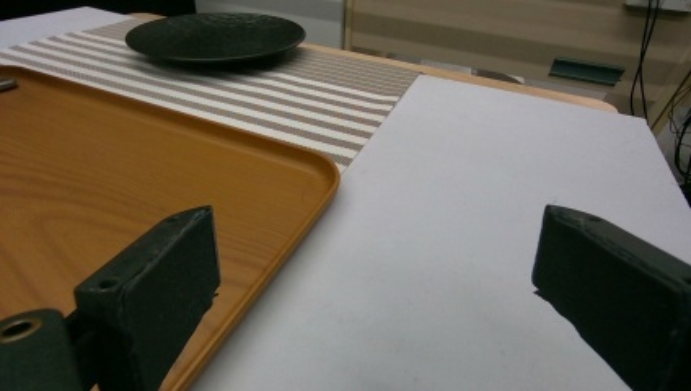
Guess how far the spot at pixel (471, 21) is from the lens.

About 1.281 m

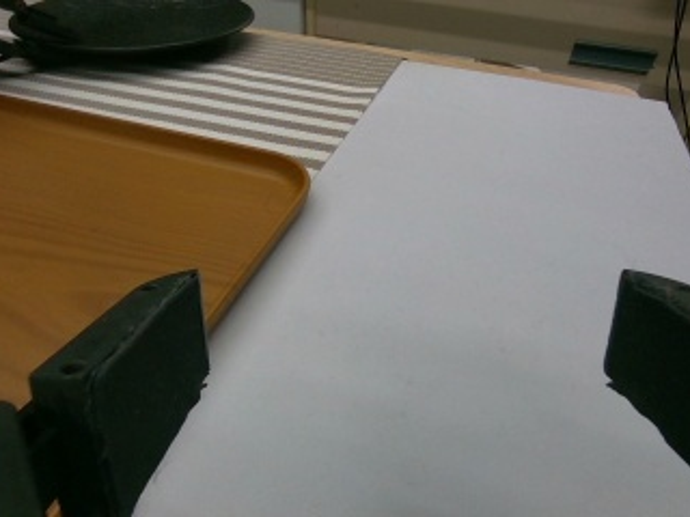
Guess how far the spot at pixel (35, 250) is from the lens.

About 0.213 m

